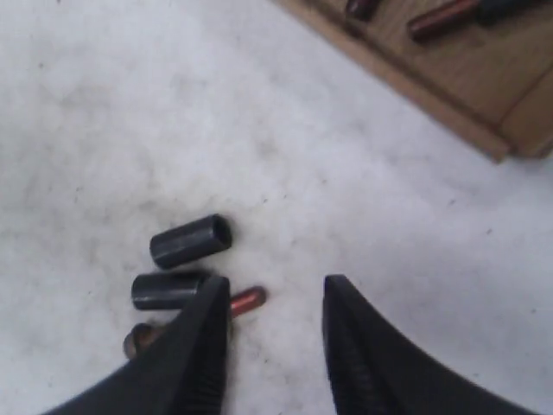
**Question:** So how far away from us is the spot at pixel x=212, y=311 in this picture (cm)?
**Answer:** ~9.4 cm

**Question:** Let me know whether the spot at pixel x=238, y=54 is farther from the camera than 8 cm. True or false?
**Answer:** true

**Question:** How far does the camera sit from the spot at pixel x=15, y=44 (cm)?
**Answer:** ~21.2 cm

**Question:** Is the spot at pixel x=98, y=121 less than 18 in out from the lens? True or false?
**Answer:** true

